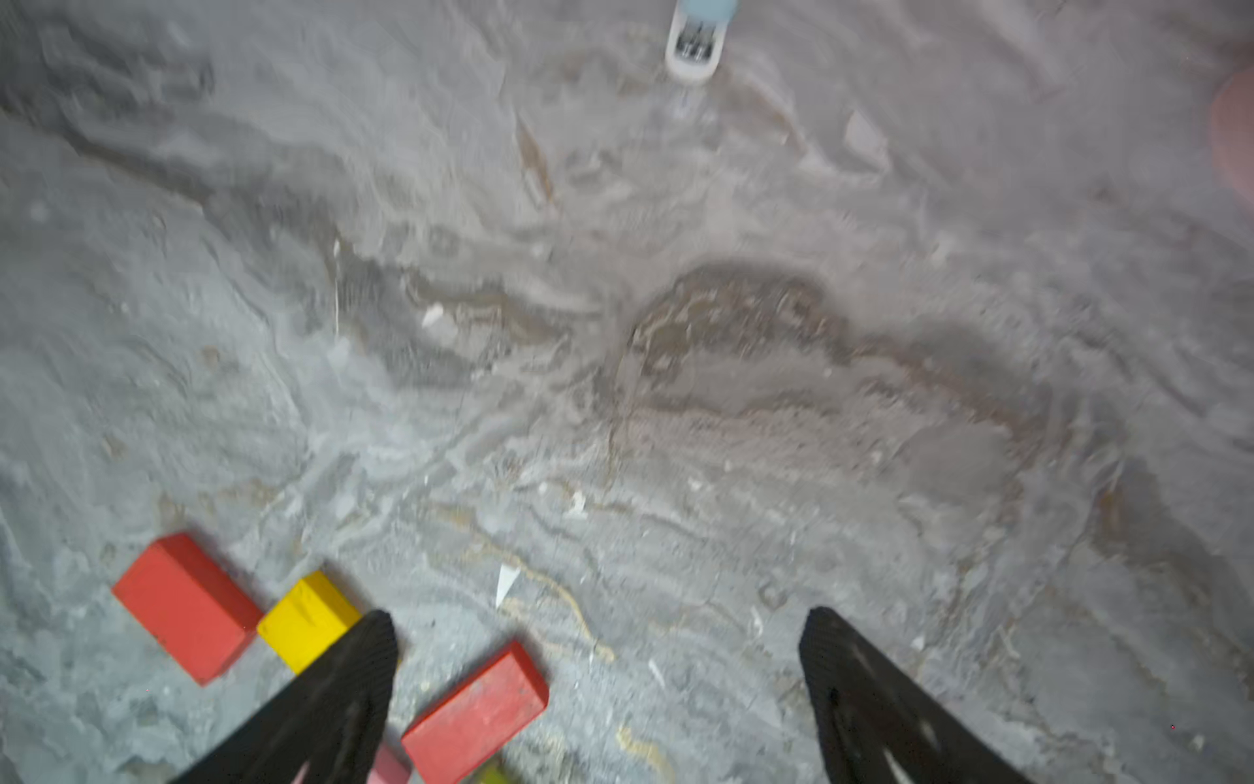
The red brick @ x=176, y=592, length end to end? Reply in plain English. The estimated length of the red brick @ x=176, y=592 is 6.3 cm.
